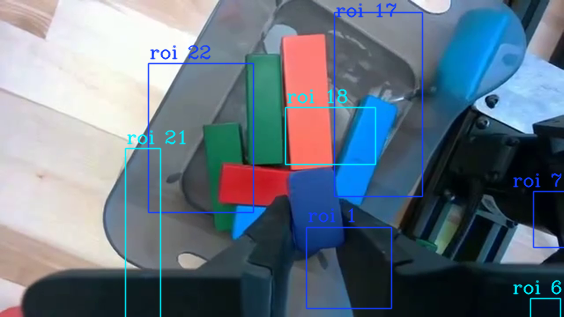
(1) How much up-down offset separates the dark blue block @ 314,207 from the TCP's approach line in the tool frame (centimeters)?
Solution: 1.1cm up
